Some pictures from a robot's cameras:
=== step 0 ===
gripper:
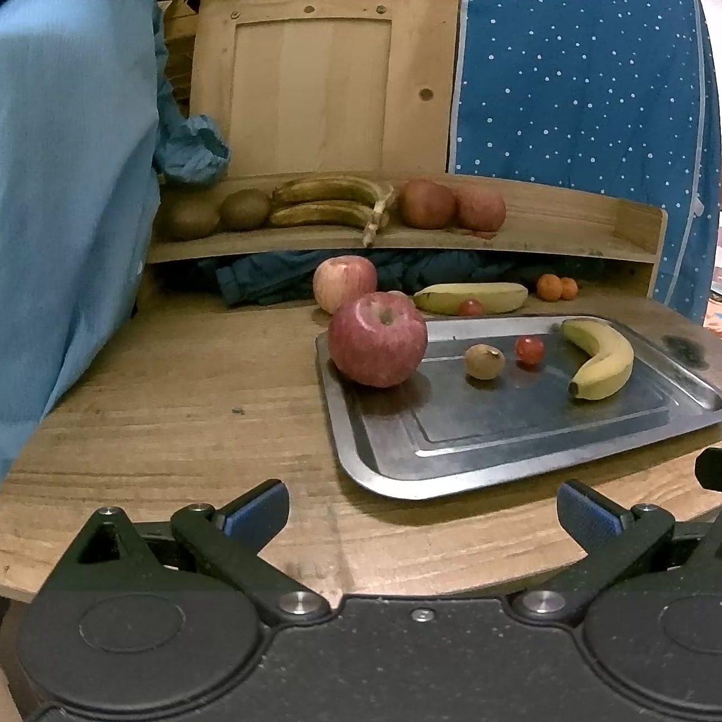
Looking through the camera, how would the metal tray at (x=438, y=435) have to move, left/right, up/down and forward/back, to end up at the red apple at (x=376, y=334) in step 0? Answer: left 3.7 centimetres, up 6.0 centimetres, forward 1.2 centimetres
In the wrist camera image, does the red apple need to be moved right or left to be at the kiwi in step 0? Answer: left
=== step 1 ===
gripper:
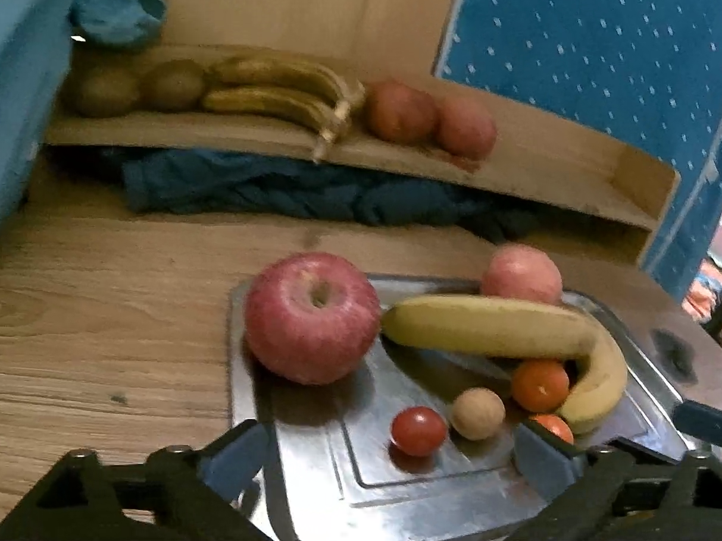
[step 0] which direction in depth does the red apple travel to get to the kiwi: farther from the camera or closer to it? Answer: farther
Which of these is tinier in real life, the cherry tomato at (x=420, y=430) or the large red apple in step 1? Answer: the cherry tomato
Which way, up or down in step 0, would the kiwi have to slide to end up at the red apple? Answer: down
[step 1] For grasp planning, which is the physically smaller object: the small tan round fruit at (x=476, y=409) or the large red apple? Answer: the small tan round fruit
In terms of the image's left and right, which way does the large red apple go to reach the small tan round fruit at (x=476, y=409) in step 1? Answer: right
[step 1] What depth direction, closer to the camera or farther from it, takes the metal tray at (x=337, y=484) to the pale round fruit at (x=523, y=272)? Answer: farther
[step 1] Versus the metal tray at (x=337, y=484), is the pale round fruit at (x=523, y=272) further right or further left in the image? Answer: right
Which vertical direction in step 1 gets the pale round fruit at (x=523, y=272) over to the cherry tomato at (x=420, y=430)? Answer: down
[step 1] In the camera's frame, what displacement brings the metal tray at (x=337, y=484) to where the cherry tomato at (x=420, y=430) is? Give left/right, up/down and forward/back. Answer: right 3.6 centimetres, up 2.1 centimetres, forward 1.4 centimetres
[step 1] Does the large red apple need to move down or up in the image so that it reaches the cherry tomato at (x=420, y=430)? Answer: down
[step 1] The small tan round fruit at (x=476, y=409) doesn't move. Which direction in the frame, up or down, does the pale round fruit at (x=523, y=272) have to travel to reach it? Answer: down
